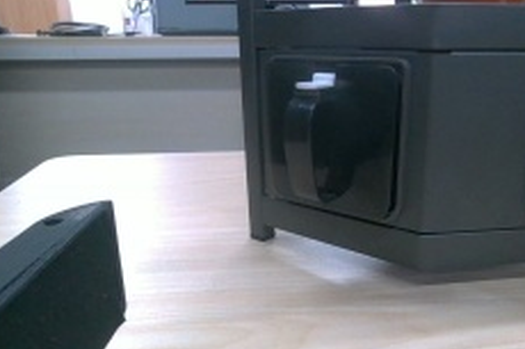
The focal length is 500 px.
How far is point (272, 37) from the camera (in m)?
0.237
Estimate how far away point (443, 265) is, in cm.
22.1
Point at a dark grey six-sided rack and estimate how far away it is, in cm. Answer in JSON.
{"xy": [498, 140], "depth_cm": 21.0}
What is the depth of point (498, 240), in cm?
22.4
